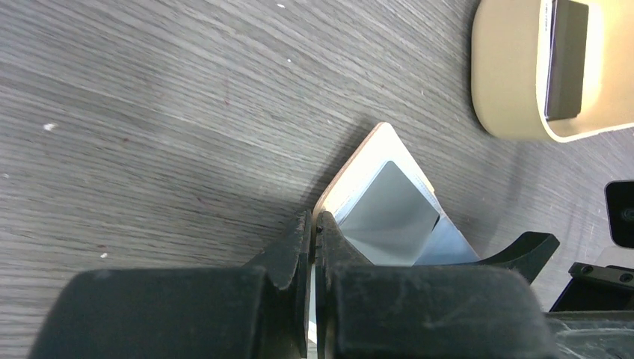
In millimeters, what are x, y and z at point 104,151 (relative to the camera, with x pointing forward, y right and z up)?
(107, -71, 10)

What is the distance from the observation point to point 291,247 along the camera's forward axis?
0.325 ft

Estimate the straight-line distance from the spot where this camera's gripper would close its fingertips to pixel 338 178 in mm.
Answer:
23

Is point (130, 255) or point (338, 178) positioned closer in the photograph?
point (130, 255)

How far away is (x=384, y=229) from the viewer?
0.17 metres

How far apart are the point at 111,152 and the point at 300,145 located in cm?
7.2

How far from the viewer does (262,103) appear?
0.437ft

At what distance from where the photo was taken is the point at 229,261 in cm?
13.5

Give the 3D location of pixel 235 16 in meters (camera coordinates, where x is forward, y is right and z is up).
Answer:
(0.123, -0.031, 0.063)

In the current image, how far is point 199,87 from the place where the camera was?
12.0 cm

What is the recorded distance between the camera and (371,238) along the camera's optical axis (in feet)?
0.56

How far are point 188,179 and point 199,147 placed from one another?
0.041 feet

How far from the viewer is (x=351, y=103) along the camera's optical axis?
0.16 metres

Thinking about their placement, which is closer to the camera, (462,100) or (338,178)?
(338,178)

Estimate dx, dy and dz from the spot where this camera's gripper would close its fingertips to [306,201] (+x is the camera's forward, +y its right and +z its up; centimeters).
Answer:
(0.1, -0.2, 0.9)

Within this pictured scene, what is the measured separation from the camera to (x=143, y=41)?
10.8cm

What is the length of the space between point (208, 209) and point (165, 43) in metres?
0.06

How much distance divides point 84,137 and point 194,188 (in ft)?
0.13

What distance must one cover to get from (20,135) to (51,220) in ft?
0.09

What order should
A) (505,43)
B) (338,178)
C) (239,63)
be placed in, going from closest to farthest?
1. (239,63)
2. (338,178)
3. (505,43)

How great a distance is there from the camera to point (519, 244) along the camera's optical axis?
212 mm

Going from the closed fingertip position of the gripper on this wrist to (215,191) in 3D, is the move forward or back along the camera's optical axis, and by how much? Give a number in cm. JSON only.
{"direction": "back", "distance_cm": 2.1}

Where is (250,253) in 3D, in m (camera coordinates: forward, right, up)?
(0.140, -0.028, -0.031)

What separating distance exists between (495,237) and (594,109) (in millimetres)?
154

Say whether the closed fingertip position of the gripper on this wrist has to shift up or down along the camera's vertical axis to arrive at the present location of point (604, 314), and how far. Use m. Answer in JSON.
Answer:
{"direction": "down", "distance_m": 0.028}

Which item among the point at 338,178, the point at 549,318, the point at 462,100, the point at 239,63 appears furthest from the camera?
the point at 462,100
